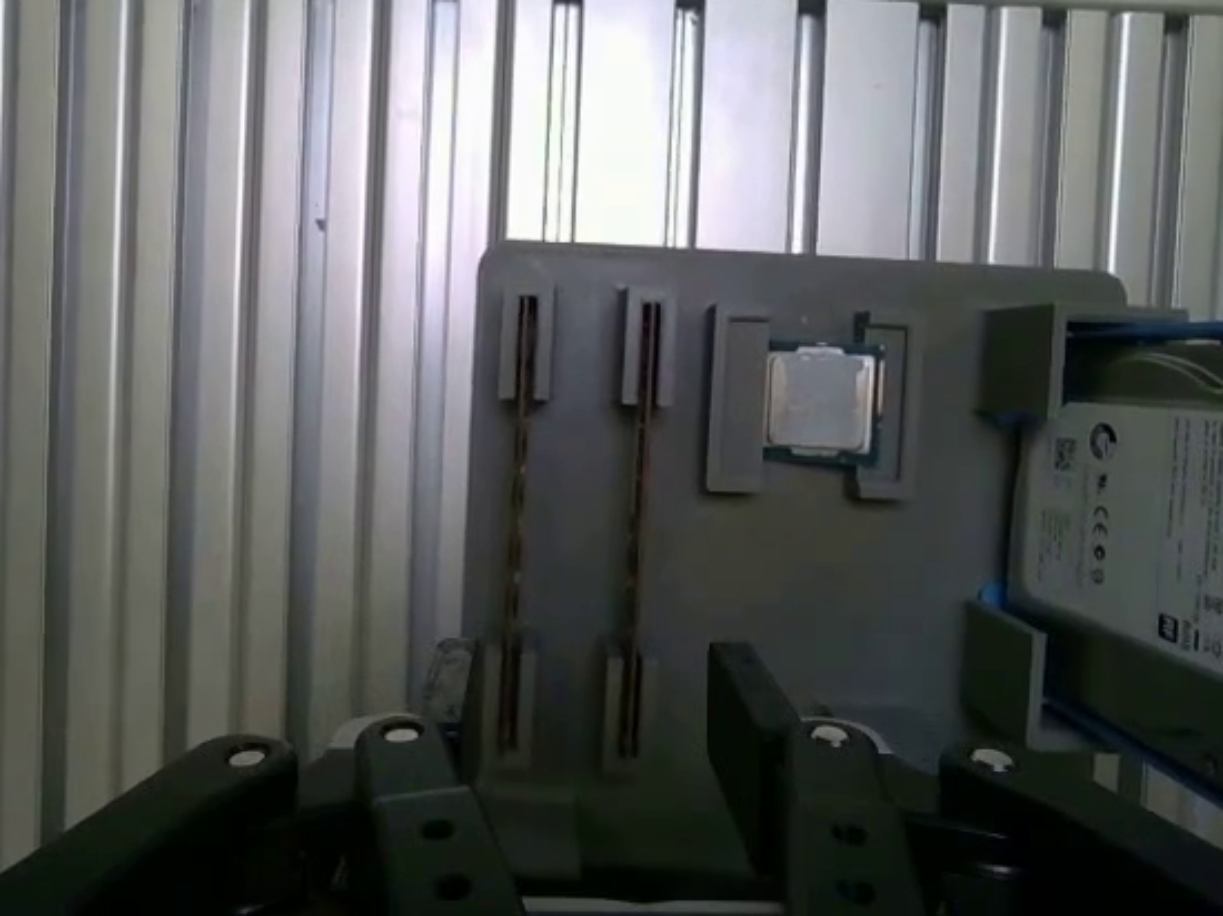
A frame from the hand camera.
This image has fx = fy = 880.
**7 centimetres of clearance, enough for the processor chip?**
Yes.

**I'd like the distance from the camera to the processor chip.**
By my estimate, the processor chip is 26.7 centimetres from the camera.

